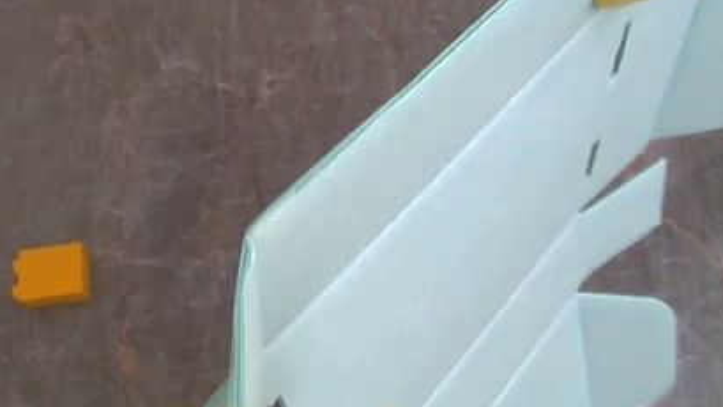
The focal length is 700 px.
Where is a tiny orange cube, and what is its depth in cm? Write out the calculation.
Pixel: (53, 275)
Edges: (13, 280), (90, 271)
Span in pixels = √((90 - 13)² + (280 - 271)²) = 78 px
Actual span ≈ 4.6 cm
Distance = focal length × actual span / span in pixels = 700 × 4.6 / 78 = 41.3 cm
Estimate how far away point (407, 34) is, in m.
0.505
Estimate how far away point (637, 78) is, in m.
0.213
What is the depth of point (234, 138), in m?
0.470
